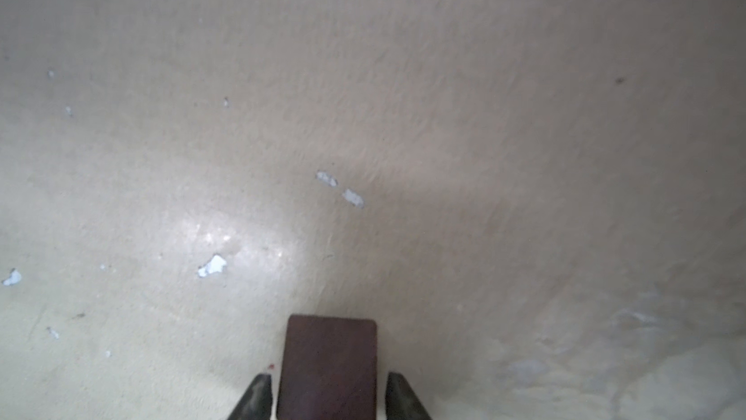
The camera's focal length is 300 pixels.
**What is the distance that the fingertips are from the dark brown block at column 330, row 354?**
roughly 1.2cm

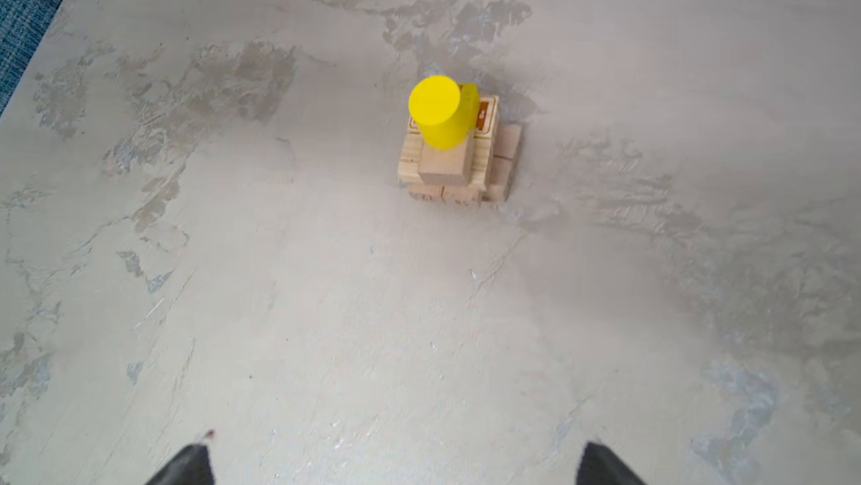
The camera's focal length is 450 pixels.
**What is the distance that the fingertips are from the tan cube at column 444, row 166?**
roughly 19.8cm

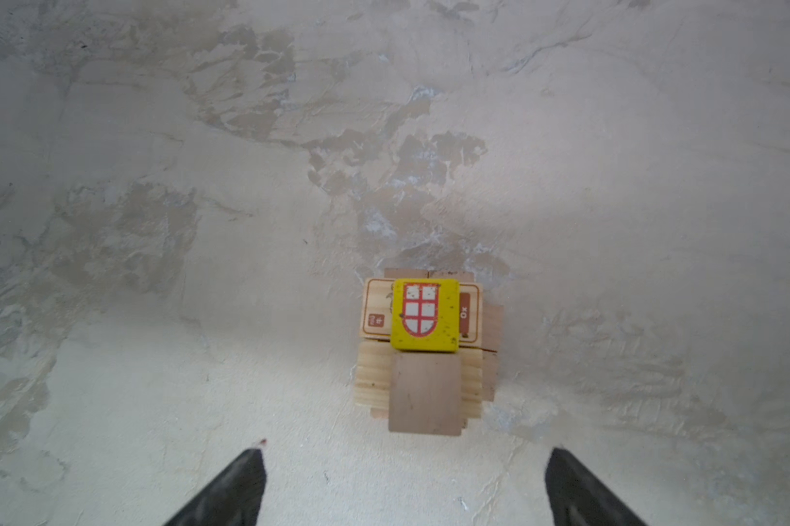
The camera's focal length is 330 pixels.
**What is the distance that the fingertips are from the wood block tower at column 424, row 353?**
roughly 5.3cm

